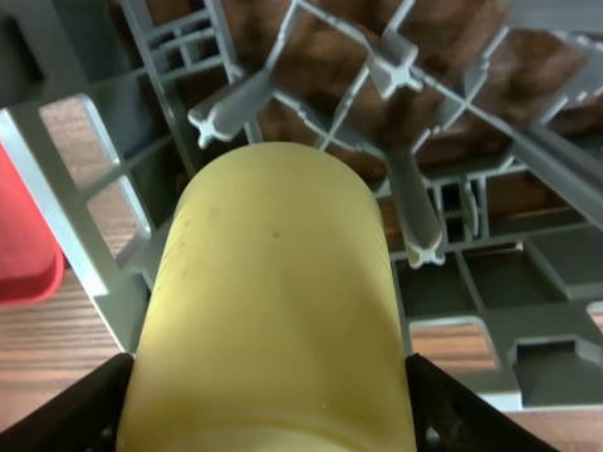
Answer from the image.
Q1. Estimate the true distance between the yellow plastic cup seen at 266,276 and the point at 459,357.
A1. 21.7 centimeters

Q2. Depth reading at the yellow plastic cup seen at 266,276?
A2. 8.0 centimeters

Q3. Give me the range from the camera to the point at 597,30.
A3. 10.4 centimeters

Q4. How far off is the point at 509,388 from whoever took this picture?
A4. 14.3 centimeters

